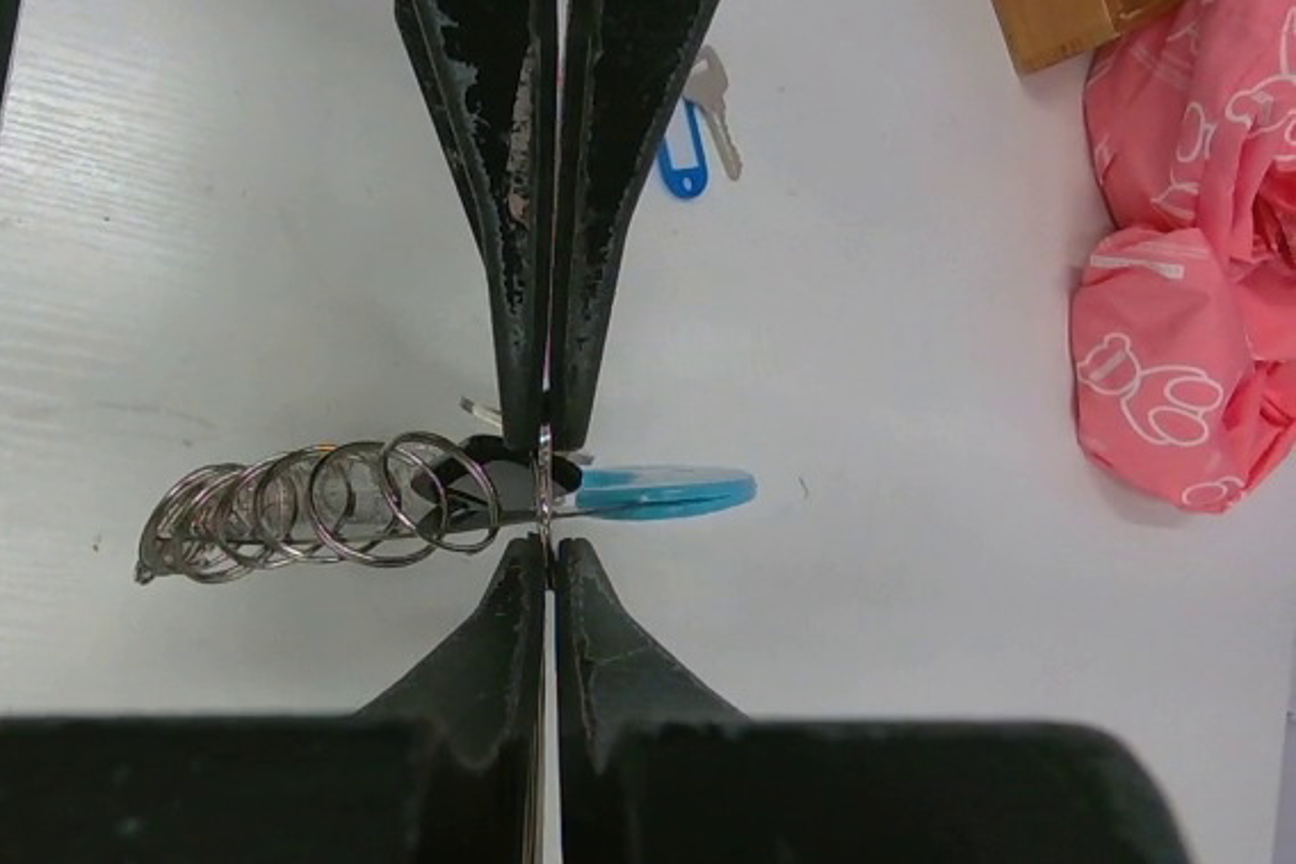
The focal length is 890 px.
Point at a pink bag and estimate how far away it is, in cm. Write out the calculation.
Pixel: (1183, 331)
Edges: (1183, 7), (1183, 507)
Size in the image = 507 - 7 = 500 px
True size ~ 23.2 cm
Depth = focal length * true size / size in the image = 890 * 23.2 / 500 = 41.3 cm
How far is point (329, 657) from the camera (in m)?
0.294
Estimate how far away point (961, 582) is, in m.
0.416
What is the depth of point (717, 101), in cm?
35.5
